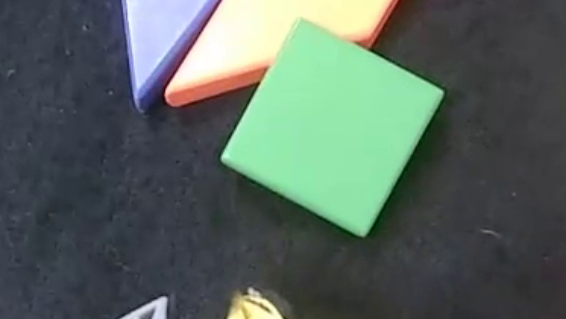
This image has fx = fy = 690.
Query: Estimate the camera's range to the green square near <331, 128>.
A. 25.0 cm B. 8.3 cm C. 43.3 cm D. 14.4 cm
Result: D. 14.4 cm
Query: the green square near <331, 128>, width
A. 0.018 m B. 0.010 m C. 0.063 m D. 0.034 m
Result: D. 0.034 m
